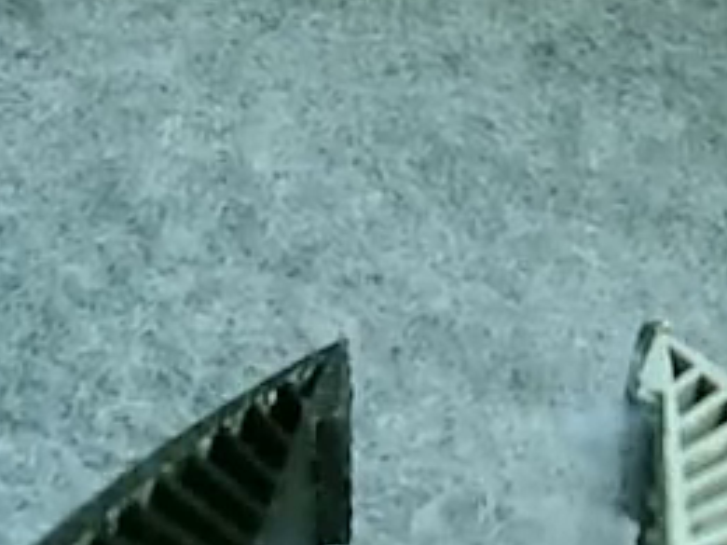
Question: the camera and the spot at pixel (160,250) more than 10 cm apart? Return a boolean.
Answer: true

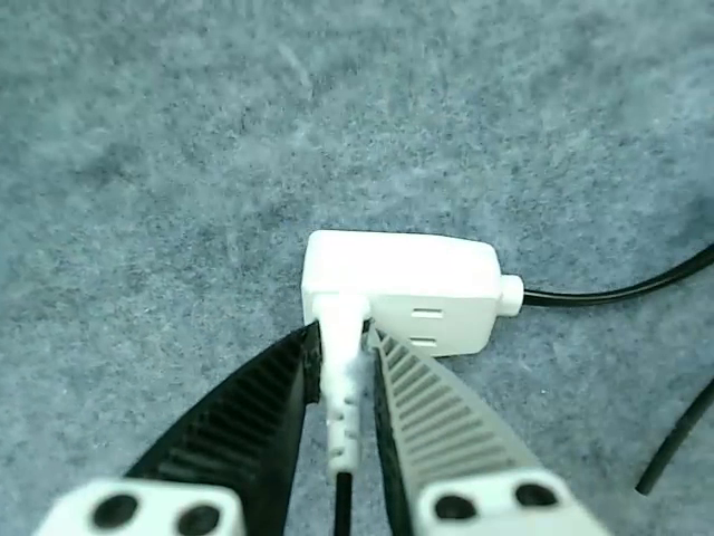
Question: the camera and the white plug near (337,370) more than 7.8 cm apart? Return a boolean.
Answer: true

